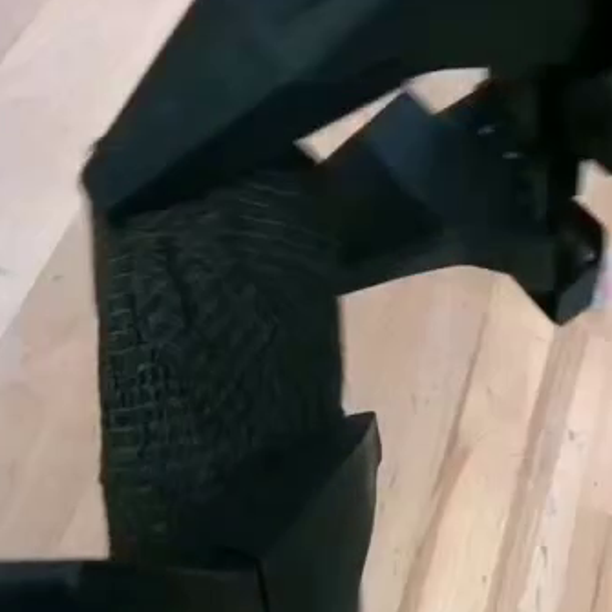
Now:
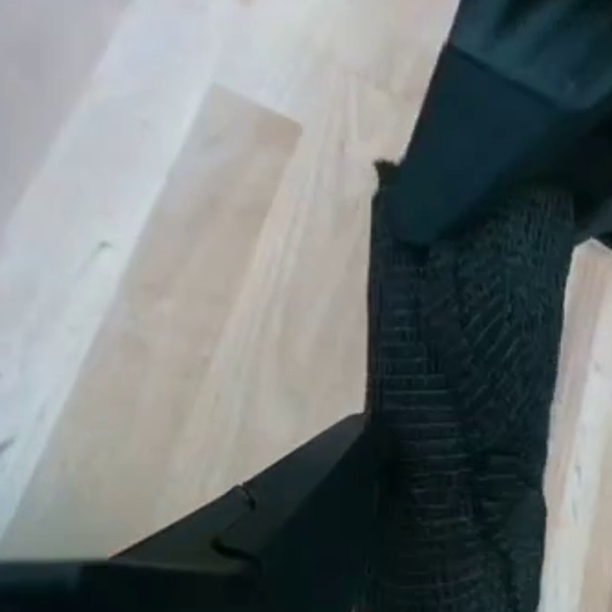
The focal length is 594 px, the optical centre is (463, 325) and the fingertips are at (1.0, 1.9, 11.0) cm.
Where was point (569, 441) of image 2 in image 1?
[535, 518]
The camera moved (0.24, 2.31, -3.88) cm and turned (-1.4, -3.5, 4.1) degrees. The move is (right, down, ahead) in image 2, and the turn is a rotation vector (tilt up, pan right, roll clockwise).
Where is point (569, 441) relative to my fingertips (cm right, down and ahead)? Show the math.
Same point in image 1: (535, 518)
Lens distortion: small
Corrected for the turn = (535, 518) rotated by (1.4, 3.5, -4.1) degrees = (585, 497)
Disparity in y = 497 - 441 = 56 px
Pixels from centre = 497 - 325 = 172 px
Depth = (focal length · move down - pixels from centre · move ahead) / disparity = (594 · 2.31 - 172 · (-3.88)) / 56 = (1372.14 - (-667.36)) / 56 = 2039.5 / 56 = 36.4 cm
Right of the camera = (x - centre x) · depth / focal length = (569 - 463) · 36.4 / 594 = 6.5 cm
Down from the camera = (y - centre y) · depth / focal length = (441 - 325) · 36.4 / 594 = 7.1 cm
Offset = (right, down, depth) - fingertips = (6.5, 7.1, 36.4) - (1.0, 1.9, 11.0) = (5.5, 5.2, 25.4) cm
Would the fingertips close on that exact spot? no
